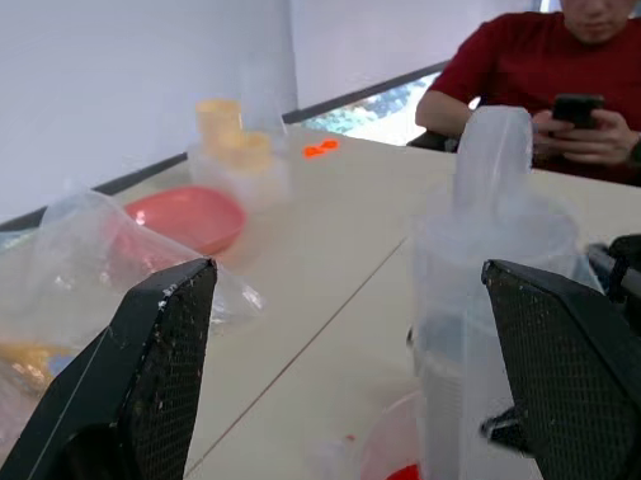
which is nearer, point <165, 379> or point <588, 253> -> point <165, 379>
What's the as-the-crow-flies distance from point <135, 372> to point <152, 473>? -> 1.4 cm
What's the depth of point <611, 323> in this frame? -> 7.2 cm
How far is point <533, 47> from where the picture was taken? -> 106.5 cm
Can you tell if point <152, 473> is closer to the camera than point <357, 271>? -> yes
Compute the depth of point <135, 372> in camera coordinates. -> 6.2 cm
